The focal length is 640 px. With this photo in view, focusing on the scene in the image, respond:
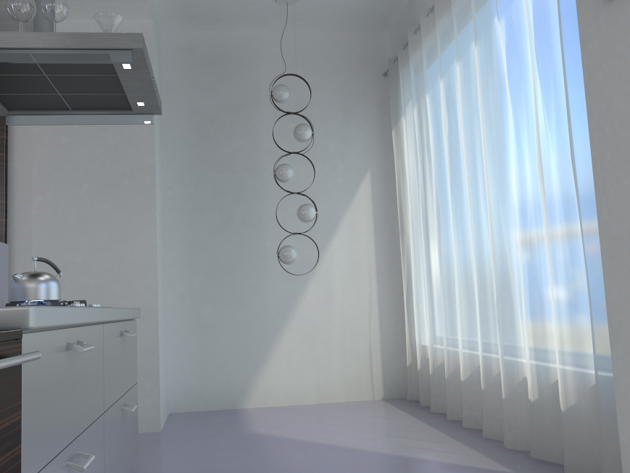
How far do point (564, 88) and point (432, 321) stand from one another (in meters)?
2.34

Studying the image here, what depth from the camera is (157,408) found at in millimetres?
4772

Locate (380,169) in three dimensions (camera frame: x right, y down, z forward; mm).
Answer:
(621, -640, 6143)

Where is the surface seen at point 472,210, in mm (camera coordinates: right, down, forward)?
(1018, -172, 4195)

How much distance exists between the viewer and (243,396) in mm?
5718

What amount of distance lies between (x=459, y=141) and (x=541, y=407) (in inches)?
75.4

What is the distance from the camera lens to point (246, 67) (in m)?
6.06

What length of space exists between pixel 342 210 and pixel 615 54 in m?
3.61

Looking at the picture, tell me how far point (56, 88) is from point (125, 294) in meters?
1.98

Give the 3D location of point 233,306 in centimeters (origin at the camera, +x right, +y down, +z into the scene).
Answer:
(-74, 63, 579)

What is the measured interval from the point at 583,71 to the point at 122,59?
201cm

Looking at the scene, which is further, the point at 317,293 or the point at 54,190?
the point at 317,293

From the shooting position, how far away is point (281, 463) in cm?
365

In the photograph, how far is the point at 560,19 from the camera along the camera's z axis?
10.1 feet

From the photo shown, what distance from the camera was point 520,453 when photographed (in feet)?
12.1

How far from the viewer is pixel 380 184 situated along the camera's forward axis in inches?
241

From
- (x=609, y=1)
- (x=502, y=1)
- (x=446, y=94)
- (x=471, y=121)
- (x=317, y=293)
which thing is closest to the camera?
(x=609, y=1)

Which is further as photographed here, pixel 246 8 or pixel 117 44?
pixel 246 8

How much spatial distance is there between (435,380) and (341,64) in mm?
3089

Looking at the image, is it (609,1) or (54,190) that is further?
(54,190)

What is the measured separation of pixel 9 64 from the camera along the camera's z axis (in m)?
2.91

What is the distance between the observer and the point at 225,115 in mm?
5979

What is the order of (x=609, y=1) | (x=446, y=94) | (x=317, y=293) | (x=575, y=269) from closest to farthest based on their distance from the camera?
(x=609, y=1), (x=575, y=269), (x=446, y=94), (x=317, y=293)
